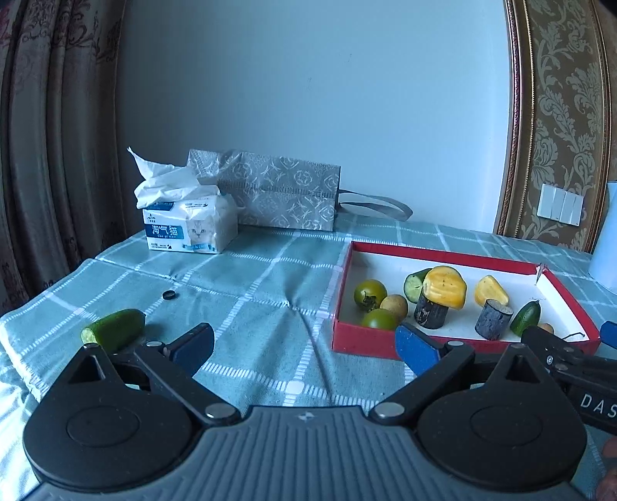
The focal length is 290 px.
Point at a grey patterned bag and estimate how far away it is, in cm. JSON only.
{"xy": [279, 192], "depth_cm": 50.3}
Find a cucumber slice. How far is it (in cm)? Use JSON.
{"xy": [116, 329], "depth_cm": 21.5}
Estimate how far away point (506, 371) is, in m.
0.067
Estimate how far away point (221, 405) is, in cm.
6.1
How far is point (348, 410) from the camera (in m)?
0.061
